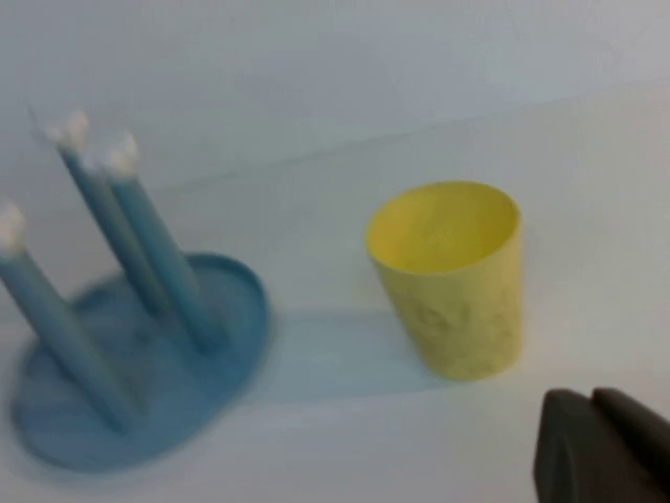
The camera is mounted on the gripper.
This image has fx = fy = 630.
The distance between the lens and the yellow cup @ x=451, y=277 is 28.3 centimetres.
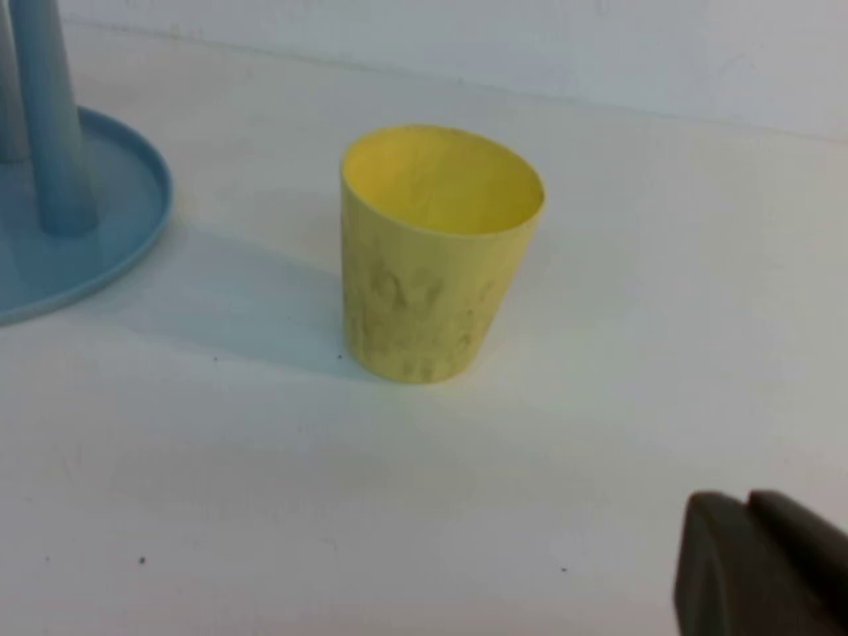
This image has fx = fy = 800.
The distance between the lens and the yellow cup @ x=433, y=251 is 27.2 centimetres.
